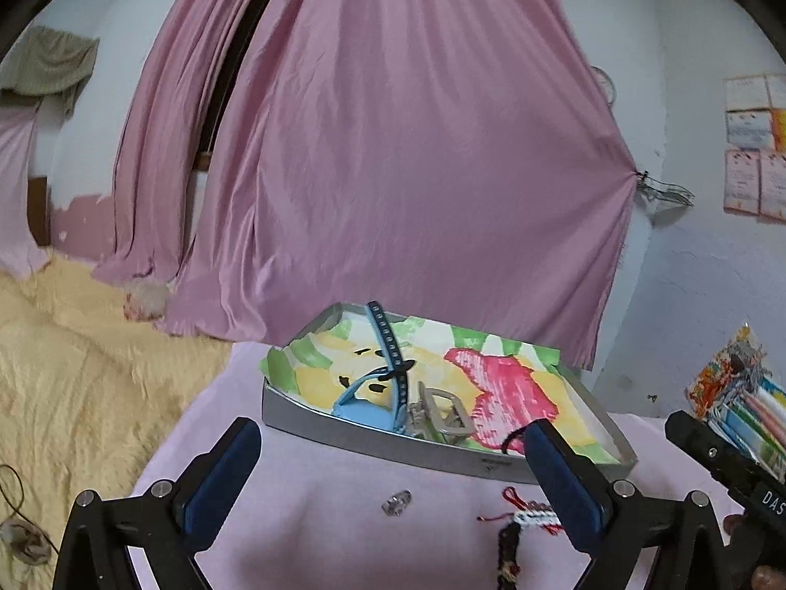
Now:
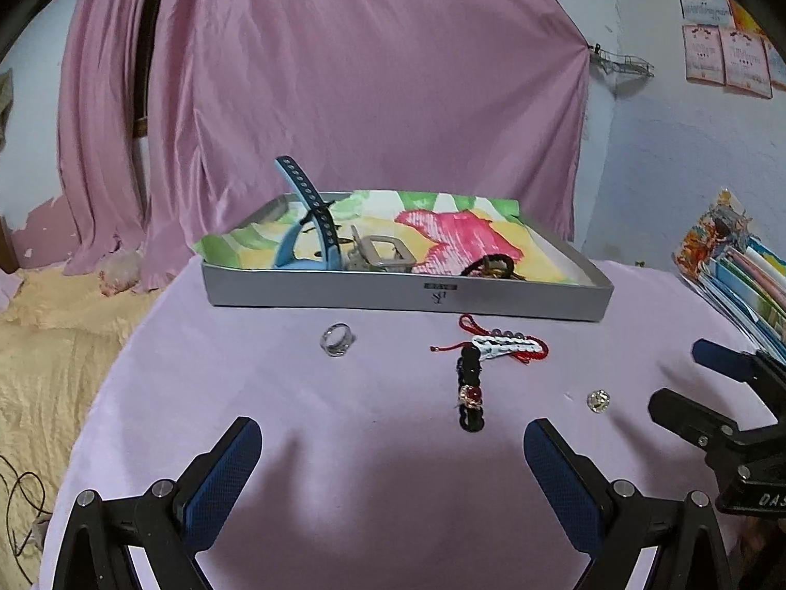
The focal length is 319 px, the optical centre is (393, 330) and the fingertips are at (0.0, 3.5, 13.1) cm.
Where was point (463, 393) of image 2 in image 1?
[505, 567]
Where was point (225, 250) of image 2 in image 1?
[285, 367]
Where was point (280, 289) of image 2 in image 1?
[343, 435]
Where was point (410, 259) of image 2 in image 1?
[469, 427]
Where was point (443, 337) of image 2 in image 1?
[488, 507]
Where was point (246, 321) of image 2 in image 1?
[303, 457]
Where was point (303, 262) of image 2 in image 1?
[362, 404]
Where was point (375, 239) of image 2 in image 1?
[435, 393]
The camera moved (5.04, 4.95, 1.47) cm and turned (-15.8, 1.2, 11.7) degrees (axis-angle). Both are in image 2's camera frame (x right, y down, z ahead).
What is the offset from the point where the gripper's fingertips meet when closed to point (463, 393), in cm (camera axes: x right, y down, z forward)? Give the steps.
Same point in image 1: (505, 567)
Lens distortion: too large to triangulate
Depth by eye ≈ 16.0 cm
Right of the camera = (x - centre x) × depth / focal length = (463 - 393) × 16.0 / 319 = 3.5 cm
Down from the camera = (y - centre y) × depth / focal length = (393 - 330) × 16.0 / 319 = 3.2 cm
From the fingertips = (right, down, depth) - fingertips = (3.5, 3.2, 16.0) - (0.0, 3.5, 13.1) = (3.5, -0.3, 2.9) cm
If I closed now, would that point be between the fingertips? no
